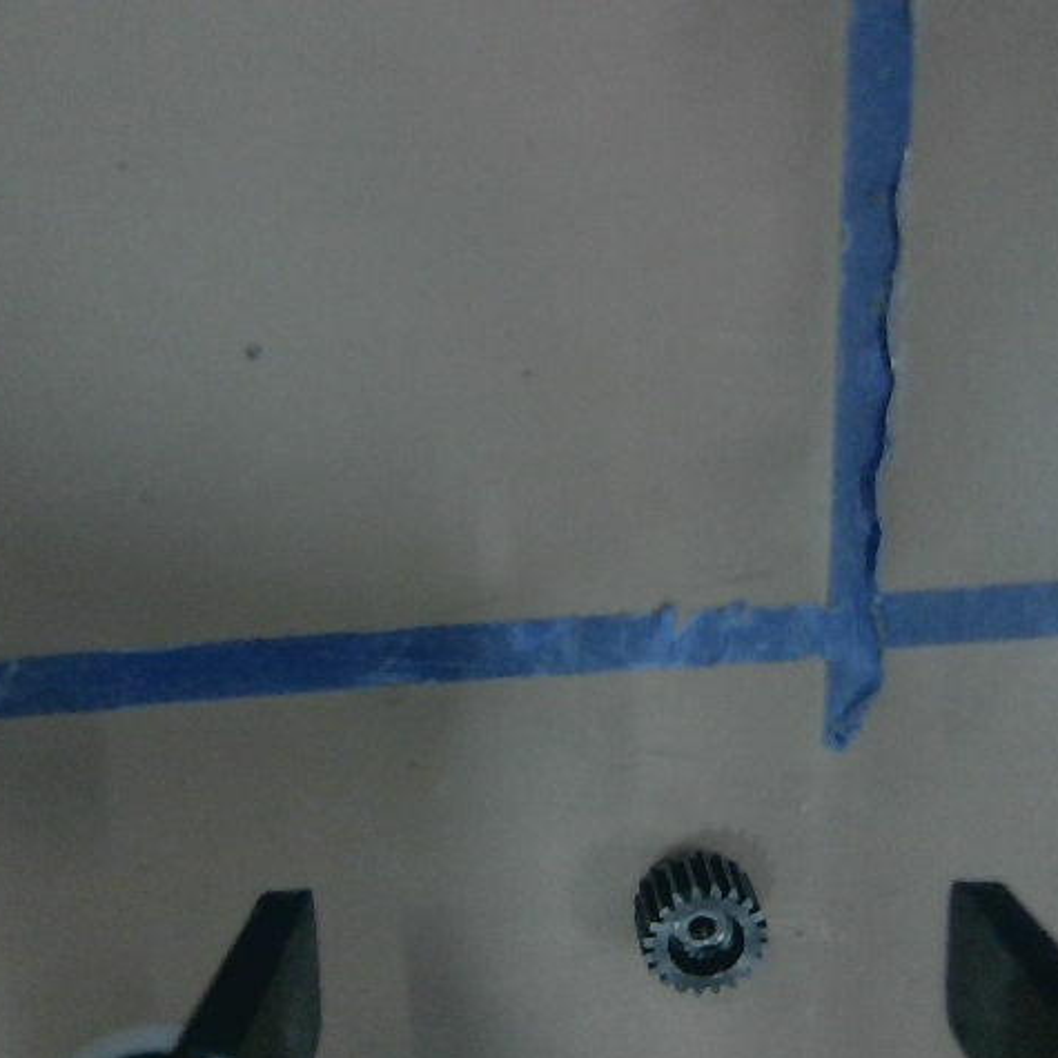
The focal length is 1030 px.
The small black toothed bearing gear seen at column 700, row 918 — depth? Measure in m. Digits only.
0.179

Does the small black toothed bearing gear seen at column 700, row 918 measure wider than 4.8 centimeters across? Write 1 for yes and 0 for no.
0

